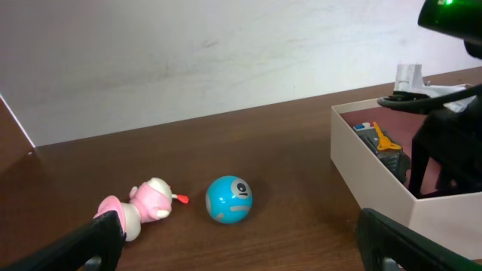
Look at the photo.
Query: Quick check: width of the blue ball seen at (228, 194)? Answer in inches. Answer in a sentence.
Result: Measured across, the blue ball seen at (228, 194) comes to 2 inches.
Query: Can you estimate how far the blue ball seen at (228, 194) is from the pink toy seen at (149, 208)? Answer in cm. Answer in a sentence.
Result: The Euclidean distance from the pink toy seen at (149, 208) to the blue ball seen at (228, 194) measures 11 centimetres.
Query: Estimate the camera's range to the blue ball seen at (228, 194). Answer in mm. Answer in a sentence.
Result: The blue ball seen at (228, 194) sits 288 millimetres from the camera.
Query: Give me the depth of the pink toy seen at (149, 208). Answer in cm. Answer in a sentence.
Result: The distance from the camera to the pink toy seen at (149, 208) is 32 centimetres.
